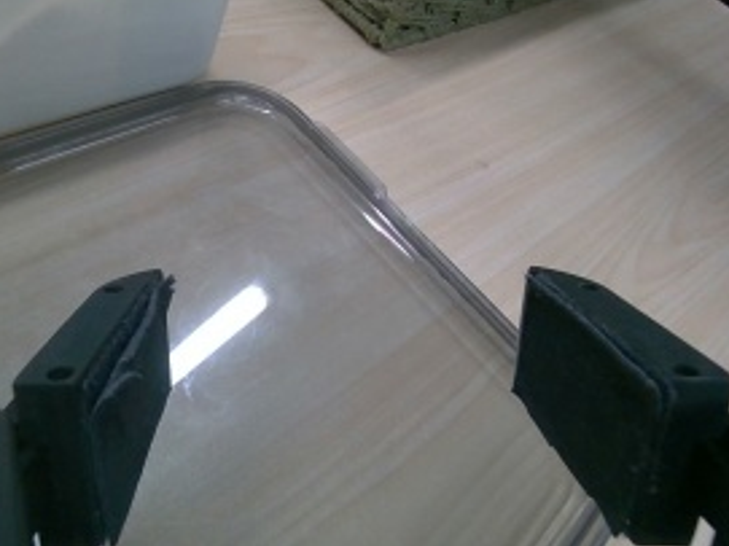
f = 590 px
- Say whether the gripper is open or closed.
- It is open.
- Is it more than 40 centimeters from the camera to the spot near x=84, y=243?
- no
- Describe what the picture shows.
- Two dark gripper fingers are above a clear plastic lid-like or tray-like object on a light wood-grain surface, with part of a whitish container and a green textured item at the top edge.
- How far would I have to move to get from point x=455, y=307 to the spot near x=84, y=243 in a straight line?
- 12.7 centimeters
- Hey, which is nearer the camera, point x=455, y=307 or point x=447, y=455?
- point x=447, y=455
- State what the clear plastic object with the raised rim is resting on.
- It is resting on a light wood-grain surface.
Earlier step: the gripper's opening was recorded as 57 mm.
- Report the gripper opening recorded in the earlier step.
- The recorded gripper opening was 57 mm.
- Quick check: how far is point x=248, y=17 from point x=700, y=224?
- 24.1 centimeters
